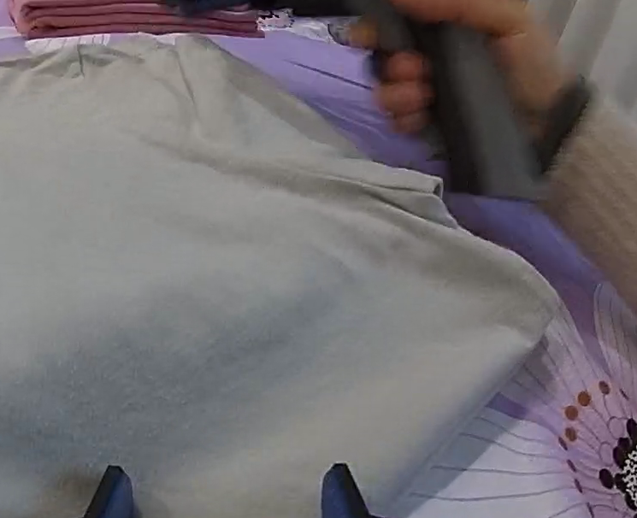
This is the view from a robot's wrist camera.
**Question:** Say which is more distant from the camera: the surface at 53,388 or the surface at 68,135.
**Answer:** The surface at 68,135.

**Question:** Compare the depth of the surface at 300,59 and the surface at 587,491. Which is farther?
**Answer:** The surface at 300,59.

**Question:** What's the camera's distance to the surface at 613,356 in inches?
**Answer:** Approx. 9 in.

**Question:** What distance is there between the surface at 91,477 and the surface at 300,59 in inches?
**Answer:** Approx. 14 in.

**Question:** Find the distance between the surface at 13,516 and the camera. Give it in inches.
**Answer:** Approx. 4 in.

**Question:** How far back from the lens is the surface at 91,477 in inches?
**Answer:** Approx. 4 in.

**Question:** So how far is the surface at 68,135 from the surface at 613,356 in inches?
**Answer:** Approx. 11 in.

